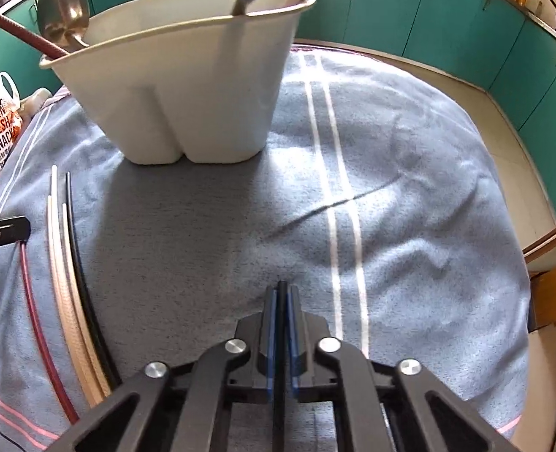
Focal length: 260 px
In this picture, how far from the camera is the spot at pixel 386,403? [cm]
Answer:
The spot at pixel 386,403 sits about 6.2 centimeters away.
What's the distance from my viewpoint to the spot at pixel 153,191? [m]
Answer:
Maybe 0.155 meters.
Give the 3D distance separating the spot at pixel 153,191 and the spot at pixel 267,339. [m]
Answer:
~0.123 meters
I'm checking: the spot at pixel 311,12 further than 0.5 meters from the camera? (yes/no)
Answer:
Yes.
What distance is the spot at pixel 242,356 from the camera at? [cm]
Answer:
The camera is 7.4 centimeters from the spot at pixel 242,356.
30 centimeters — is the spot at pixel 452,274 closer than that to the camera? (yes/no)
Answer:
Yes.
